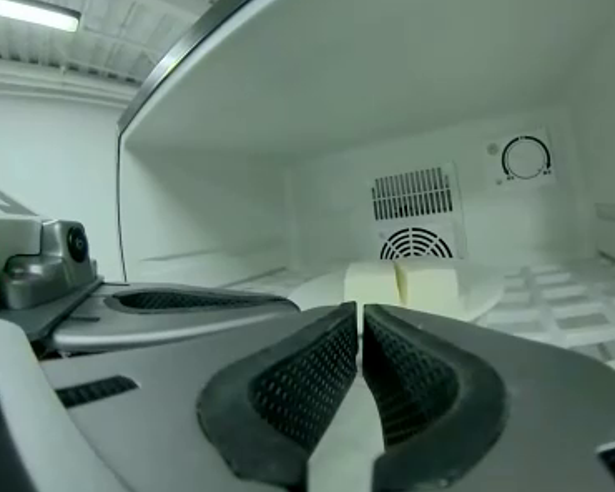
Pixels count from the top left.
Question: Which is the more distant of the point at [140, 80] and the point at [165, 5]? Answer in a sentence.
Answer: When the point at [140, 80] and the point at [165, 5] are compared by camera distance, the farther is the point at [140, 80].

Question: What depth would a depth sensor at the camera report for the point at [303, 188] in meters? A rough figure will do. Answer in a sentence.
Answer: The camera depth at the point at [303, 188] is 0.51 metres.

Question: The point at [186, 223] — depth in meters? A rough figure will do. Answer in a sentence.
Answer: The distance from the camera to the point at [186, 223] is 0.41 metres.

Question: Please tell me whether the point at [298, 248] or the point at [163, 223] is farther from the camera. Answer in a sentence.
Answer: Between the point at [298, 248] and the point at [163, 223], the more distant from the lens is the point at [298, 248].

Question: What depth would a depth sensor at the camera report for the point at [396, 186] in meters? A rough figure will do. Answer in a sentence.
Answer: In this image, the depth of the point at [396, 186] is roughly 0.39 metres.

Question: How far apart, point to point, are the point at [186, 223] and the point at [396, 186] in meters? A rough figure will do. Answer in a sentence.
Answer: As the crow flies, the point at [186, 223] to the point at [396, 186] is 0.35 metres.

